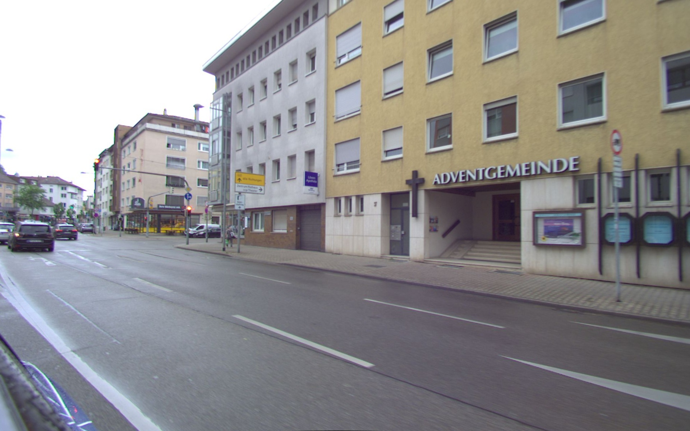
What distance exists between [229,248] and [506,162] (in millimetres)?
19015

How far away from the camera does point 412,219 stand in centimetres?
1551

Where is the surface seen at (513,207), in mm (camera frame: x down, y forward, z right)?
(-388, 20546, 9942)

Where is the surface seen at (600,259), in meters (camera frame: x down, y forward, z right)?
(1.28, 10.36, 7.54)

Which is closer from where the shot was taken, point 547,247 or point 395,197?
point 547,247

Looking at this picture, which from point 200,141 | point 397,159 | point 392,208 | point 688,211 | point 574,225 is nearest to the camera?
point 688,211

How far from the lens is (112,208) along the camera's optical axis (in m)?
67.0

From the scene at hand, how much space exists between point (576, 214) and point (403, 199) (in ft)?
24.1

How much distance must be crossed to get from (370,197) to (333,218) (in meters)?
3.01

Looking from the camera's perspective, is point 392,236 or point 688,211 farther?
point 392,236

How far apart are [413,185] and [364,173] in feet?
10.5

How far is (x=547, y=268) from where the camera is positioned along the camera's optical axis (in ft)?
37.2

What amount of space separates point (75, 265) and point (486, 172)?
1548 cm

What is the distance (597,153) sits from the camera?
10.5 meters

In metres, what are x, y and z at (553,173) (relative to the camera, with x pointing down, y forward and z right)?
(-1.27, 11.34, 6.76)

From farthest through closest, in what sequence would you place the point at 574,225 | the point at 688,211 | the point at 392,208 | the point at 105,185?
1. the point at 105,185
2. the point at 392,208
3. the point at 574,225
4. the point at 688,211

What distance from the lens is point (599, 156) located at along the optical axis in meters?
10.4

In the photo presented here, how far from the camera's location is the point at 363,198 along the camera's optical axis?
18129mm

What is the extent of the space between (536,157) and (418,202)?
4.83m

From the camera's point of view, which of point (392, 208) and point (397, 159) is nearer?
point (397, 159)

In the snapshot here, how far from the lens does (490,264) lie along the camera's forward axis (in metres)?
15.0

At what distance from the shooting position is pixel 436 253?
15857mm

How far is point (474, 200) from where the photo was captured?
59.6 ft
